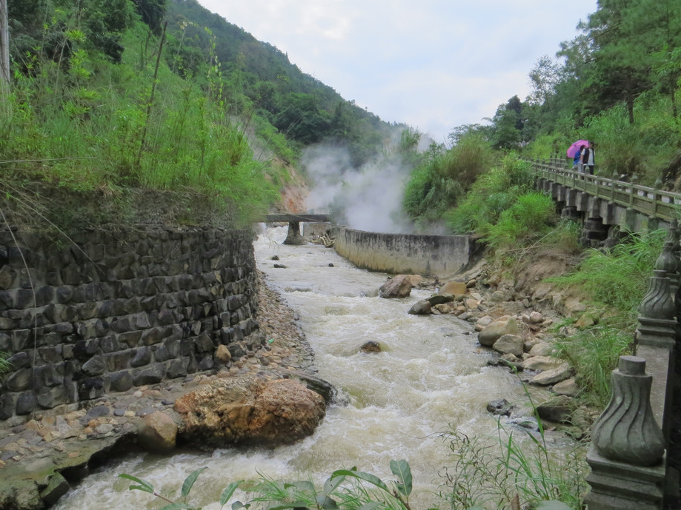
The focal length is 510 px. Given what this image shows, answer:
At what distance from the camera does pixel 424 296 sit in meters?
13.8

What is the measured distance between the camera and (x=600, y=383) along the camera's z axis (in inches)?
230

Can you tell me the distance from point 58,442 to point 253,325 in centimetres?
325

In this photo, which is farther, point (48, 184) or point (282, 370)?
point (282, 370)

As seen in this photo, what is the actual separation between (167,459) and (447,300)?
27.9 ft

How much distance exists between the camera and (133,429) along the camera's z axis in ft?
17.0

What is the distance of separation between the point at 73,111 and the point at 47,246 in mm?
1673

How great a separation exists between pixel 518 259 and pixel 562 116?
21.6 metres

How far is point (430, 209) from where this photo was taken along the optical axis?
68.1 feet

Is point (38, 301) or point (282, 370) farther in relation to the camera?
point (282, 370)

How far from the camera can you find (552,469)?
176 inches

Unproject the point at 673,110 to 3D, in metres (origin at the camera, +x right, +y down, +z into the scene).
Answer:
(12.23, -5.30, 18.50)

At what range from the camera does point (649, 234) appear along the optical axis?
8640mm

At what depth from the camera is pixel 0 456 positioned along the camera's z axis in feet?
14.9

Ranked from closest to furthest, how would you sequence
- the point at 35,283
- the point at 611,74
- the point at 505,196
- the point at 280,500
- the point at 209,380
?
the point at 280,500
the point at 35,283
the point at 209,380
the point at 505,196
the point at 611,74

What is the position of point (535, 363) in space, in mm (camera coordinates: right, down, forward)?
(2946, 1644, 7721)

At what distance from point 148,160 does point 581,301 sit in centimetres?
774

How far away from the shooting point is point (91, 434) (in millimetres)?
5044

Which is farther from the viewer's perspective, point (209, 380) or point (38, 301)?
point (209, 380)

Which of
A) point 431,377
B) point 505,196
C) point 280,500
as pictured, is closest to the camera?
point 280,500

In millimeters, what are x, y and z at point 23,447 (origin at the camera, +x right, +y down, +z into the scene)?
(-2880, 1748, 4700)

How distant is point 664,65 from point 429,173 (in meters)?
9.17

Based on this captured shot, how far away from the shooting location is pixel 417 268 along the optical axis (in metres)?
16.8
